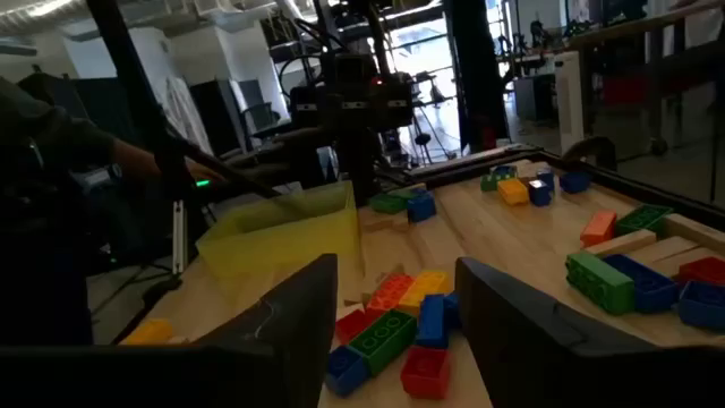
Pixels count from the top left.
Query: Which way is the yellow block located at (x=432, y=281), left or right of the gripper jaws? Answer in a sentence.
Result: I'd say right.
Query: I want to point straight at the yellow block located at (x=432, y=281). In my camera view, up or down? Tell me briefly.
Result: Down from the camera's view.
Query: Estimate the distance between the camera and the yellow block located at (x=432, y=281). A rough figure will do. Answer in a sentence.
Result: The camera is 404 millimetres from the yellow block located at (x=432, y=281).
